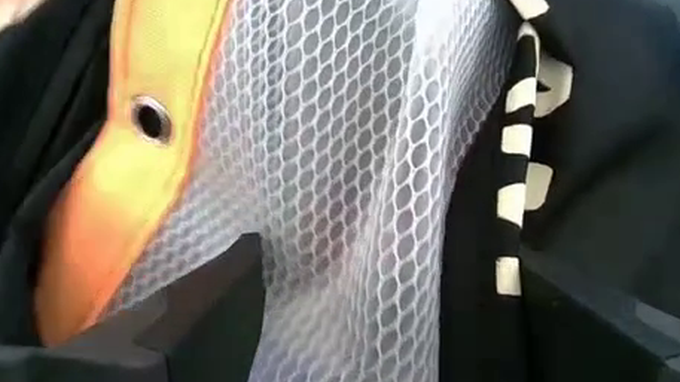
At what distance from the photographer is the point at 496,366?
0.300 feet

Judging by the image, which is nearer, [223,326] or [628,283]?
[223,326]

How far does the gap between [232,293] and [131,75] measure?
0.067 meters

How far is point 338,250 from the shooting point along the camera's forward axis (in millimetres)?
107

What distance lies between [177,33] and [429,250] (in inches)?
2.95

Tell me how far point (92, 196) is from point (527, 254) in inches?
4.05

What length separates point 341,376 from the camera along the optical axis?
102 mm

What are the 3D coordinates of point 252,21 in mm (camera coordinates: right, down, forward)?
(-19, -37, 104)

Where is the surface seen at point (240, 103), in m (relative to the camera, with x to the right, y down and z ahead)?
(-0.023, -0.020, 0.109)

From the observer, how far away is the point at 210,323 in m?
0.071

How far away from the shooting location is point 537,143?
0.117 m

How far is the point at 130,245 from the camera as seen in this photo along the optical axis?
117 mm

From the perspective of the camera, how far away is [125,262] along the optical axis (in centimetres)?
11.7

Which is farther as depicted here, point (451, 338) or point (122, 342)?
point (451, 338)

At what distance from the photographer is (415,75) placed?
98 millimetres
